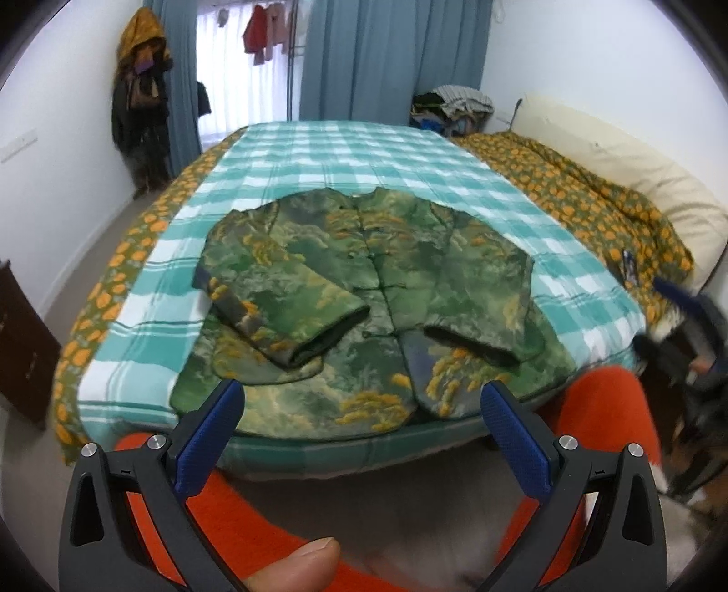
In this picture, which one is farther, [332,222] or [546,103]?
[546,103]

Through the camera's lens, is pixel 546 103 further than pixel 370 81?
No

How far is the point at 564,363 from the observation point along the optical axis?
1.127 feet

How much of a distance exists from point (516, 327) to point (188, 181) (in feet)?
3.475

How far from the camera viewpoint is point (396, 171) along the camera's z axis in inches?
37.30

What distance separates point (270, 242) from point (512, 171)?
4.085 feet

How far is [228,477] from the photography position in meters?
0.297

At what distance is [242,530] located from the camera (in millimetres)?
175

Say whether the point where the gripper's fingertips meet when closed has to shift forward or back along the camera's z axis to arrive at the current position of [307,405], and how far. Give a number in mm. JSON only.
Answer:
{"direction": "forward", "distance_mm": 158}

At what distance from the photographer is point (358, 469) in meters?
0.346

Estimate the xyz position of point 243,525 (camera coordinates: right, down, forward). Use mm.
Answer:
(-109, 207, 182)

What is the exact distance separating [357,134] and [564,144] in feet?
3.893

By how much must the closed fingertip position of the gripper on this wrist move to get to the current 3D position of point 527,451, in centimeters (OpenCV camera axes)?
(5.3, 1.3, -6.2)

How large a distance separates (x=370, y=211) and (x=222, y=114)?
3663 millimetres

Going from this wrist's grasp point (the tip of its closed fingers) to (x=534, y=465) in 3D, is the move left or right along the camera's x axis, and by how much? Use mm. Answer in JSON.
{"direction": "right", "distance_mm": 53}

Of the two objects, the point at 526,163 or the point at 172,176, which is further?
the point at 172,176

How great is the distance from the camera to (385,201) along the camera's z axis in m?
0.675

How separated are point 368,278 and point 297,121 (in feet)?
5.324

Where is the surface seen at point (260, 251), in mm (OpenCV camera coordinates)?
(-174, -87, 457)

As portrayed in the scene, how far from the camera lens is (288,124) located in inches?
57.89

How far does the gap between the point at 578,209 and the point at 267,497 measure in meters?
1.468

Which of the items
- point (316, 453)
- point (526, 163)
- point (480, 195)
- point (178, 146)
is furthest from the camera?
point (178, 146)

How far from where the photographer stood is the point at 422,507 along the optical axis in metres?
0.599

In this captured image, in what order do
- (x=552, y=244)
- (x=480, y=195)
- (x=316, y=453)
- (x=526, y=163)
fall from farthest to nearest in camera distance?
(x=526, y=163) > (x=480, y=195) > (x=552, y=244) > (x=316, y=453)

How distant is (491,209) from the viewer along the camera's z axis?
826 mm

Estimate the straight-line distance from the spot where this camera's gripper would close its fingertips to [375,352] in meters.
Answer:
0.215

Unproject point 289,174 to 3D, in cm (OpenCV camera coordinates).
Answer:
(-23.6, -41.5, 83.6)
